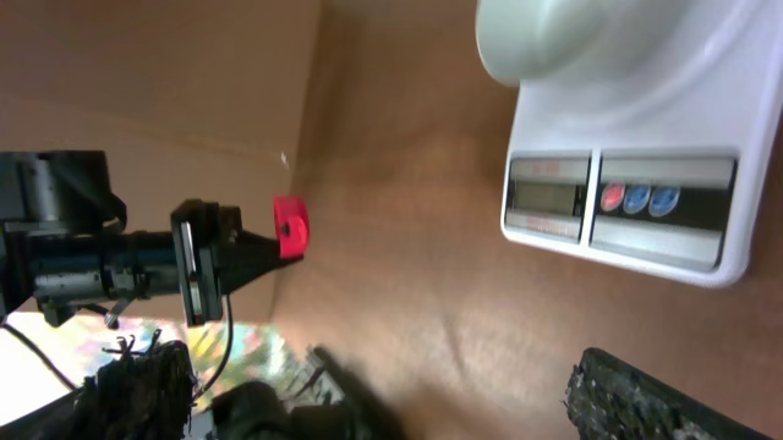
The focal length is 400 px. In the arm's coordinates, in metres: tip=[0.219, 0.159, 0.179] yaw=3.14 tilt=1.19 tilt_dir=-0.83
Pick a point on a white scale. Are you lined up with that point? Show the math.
White scale: pixel (645, 120)
Where the gripper would land if lowered vertically: (737, 361)
Offset right in the image ≈ -0.002 m
Offset up in the image ≈ 0.124 m
Image right, in the arm's axes = (cos(yaw), sin(yaw)) = (cos(3.14), sin(3.14)) = (-1.000, 0.002)
Image up, in the arm's axes = (-sin(yaw), cos(yaw)) = (-0.002, -1.000)
Move = offset right × image right + offset up × image up = -0.002 × (-1.000, 0.002) + 0.124 × (-0.002, -1.000) = (0.002, -0.124) m
Target = tip + move = (0.219, 0.159) + (0.002, -0.124) = (0.221, 0.035) m
Distance to move = √(0.002² + (-0.124)²) = 0.124 m
Lined up (within 0.02 m)? 0.124 ≥ 0.02, so no
